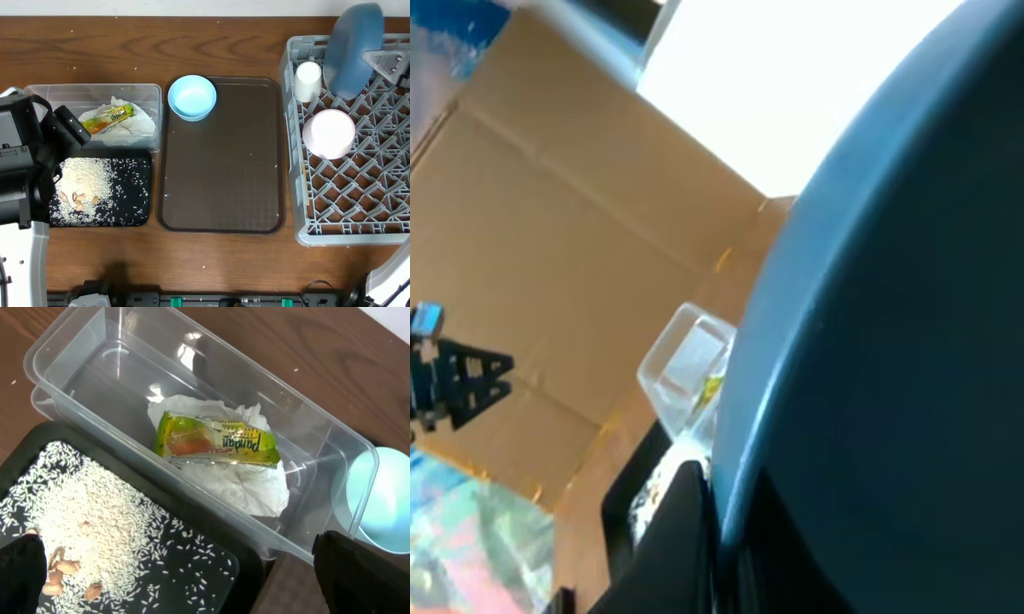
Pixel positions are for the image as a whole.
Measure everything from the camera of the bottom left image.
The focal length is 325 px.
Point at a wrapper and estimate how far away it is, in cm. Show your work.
Location: (217, 442)
Edge pixels: (157, 434), (276, 448)
Apparent span = √((276 − 157)² + (448 − 434)²) = 120 px
Physical span ≈ 13.0 cm
Depth = focal length × physical span ÷ apparent span = 325 × 13.0 ÷ 120 = 35.2 cm
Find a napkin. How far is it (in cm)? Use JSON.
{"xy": [249, 480], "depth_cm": 35.6}
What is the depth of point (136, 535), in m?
0.344
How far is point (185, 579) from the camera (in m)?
0.343
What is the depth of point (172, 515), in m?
0.357
